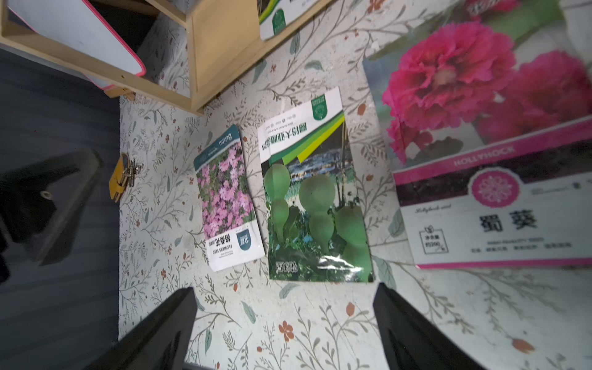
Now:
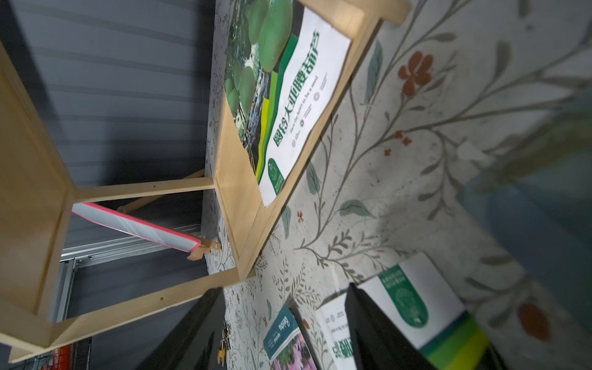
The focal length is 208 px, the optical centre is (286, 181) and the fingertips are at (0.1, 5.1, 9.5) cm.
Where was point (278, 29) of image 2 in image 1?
out of view
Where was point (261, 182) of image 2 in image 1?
[262, 23]
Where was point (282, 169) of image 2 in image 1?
[286, 18]
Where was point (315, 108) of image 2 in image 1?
out of view
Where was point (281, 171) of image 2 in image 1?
[285, 20]
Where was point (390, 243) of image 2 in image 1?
[325, 84]
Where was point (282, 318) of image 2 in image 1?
[225, 136]
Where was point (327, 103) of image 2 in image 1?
out of view
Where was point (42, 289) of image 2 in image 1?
out of view
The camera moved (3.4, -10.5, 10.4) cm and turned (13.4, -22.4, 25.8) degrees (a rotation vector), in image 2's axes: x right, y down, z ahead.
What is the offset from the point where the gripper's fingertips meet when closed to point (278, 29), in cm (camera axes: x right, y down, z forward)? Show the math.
In image 1: out of view, so can't triangulate
Estimated depth ≈ 14.3 cm
Right of the camera ≈ -0.5 cm
Down from the camera ≈ -9.8 cm
Offset = (right, down, depth) − fingertips = (-0.5, -9.8, 14.3) − (0.1, 5.1, 9.5) = (-0.6, -14.9, 4.8) cm
Between the fingers? no
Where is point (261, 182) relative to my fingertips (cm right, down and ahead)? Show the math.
In image 1: (262, 23)
Lens distortion: small, but non-square pixels can throw off triangulation
Estimated depth ≈ 17.6 cm
Right of the camera = (x − centre x) × depth ÷ focal length = (261 − 286) × 17.6 ÷ 208 = -2.1 cm
Down from the camera = (y − centre y) × depth ÷ focal length = (182 − 181) × 17.6 ÷ 208 = 0.1 cm
Offset = (right, down, depth) − fingertips = (-2.1, 0.1, 17.6) − (0.1, 5.1, 9.5) = (-2.2, -5.0, 8.1) cm
Between the fingers? no
